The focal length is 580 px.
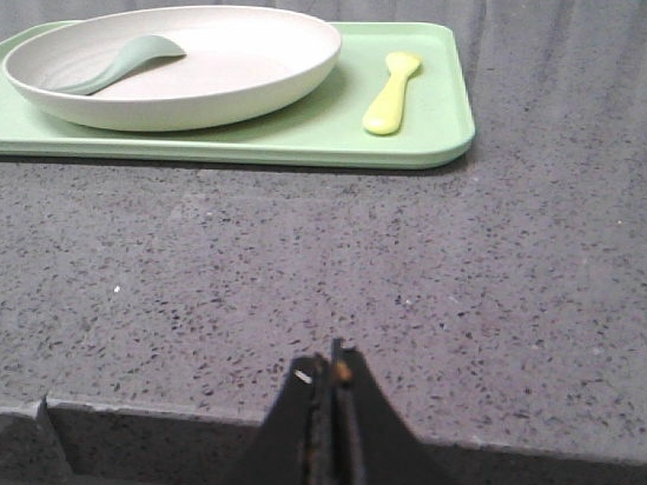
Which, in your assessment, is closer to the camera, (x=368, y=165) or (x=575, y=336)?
(x=575, y=336)

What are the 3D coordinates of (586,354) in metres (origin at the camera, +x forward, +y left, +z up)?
(0.196, -0.087, -0.037)

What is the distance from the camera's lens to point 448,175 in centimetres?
30.5

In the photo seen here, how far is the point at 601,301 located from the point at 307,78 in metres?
0.213

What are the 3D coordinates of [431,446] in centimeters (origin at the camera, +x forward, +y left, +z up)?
(16.9, -3.1, -5.9)

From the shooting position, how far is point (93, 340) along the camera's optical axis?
20.6cm

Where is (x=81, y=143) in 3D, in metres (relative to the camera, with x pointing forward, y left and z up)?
(0.316, 0.131, 0.054)

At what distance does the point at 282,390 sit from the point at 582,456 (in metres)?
0.110

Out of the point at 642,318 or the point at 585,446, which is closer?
the point at 585,446

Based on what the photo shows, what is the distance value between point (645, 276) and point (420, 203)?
0.326 ft

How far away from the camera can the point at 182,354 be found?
200 millimetres

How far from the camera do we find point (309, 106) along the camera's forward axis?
387 mm

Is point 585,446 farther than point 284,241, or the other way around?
point 284,241

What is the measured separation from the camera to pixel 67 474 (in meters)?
0.195

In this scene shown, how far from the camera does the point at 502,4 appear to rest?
0.638m

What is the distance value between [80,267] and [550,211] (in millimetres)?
211

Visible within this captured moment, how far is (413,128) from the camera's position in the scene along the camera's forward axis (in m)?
0.351

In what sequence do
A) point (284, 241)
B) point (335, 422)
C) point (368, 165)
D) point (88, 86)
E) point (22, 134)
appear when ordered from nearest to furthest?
point (335, 422)
point (284, 241)
point (368, 165)
point (22, 134)
point (88, 86)

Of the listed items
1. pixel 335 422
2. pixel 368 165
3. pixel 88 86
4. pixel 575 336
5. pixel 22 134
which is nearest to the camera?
pixel 335 422

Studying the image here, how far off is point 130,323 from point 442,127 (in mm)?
221

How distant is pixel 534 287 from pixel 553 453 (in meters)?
0.076

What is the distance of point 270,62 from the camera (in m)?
0.454

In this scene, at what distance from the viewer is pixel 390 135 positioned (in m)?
0.343
